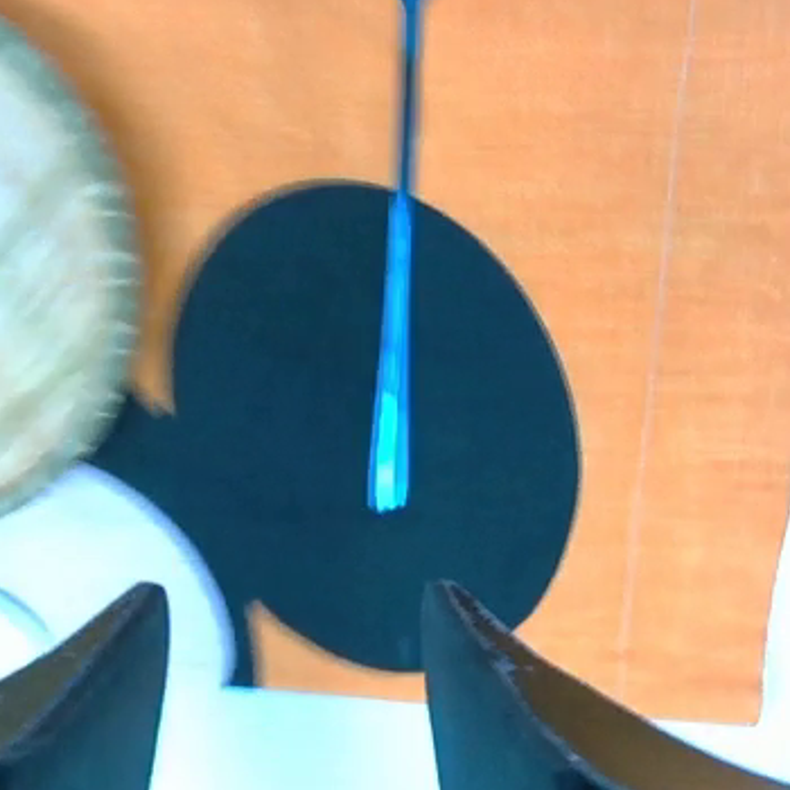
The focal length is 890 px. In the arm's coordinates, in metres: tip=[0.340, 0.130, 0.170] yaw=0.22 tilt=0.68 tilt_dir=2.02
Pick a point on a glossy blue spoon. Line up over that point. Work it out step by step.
Glossy blue spoon: at (389, 470)
Where the gripper would land: (384, 443)
Offset right in the image ~ 0.002 m
Offset up in the image ~ -0.010 m
Image right, in the arm's axes = (cos(yaw), sin(yaw)) = (cos(0.22), sin(0.22)) = (0.976, 0.218)
Image up, in the arm's axes = (-sin(yaw), cos(yaw)) = (-0.218, 0.976)
Move = offset right * image right + offset up * image up = 0.002 * (0.976, 0.218) + (-0.010) * (-0.218, 0.976) = (0.004, -0.009) m
Target = tip + move = (0.340, 0.130) + (0.004, -0.009) = (0.344, 0.121) m
Length of the move = sqrt(0.004**2 + (-0.009)**2) = 0.010 m
Lined up to begin with (within 0.02 m)? 0.010 < 0.02, so yes
